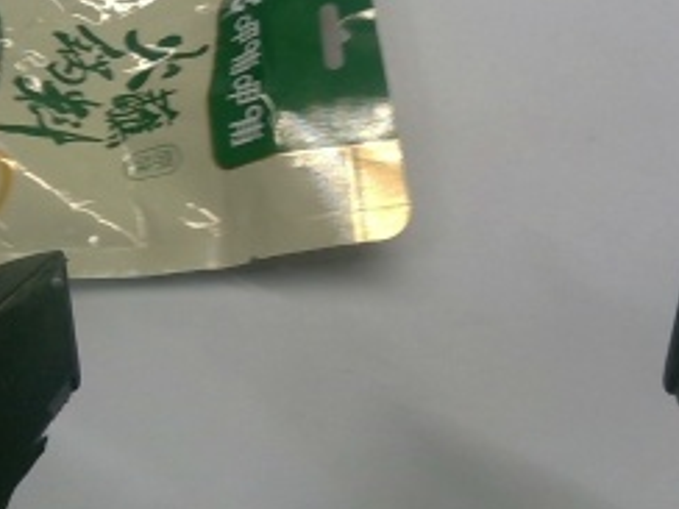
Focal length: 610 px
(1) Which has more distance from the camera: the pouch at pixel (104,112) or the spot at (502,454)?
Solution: pouch at pixel (104,112)
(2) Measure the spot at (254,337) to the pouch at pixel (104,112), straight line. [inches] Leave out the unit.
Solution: 3.3
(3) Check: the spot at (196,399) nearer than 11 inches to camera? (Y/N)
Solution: Y
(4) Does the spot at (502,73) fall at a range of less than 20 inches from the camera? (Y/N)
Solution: Y
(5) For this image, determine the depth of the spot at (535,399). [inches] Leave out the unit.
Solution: 6.0
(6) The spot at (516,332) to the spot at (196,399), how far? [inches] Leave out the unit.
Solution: 3.3
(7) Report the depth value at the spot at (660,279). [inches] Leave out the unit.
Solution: 6.6
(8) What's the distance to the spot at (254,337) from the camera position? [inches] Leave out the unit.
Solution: 6.2
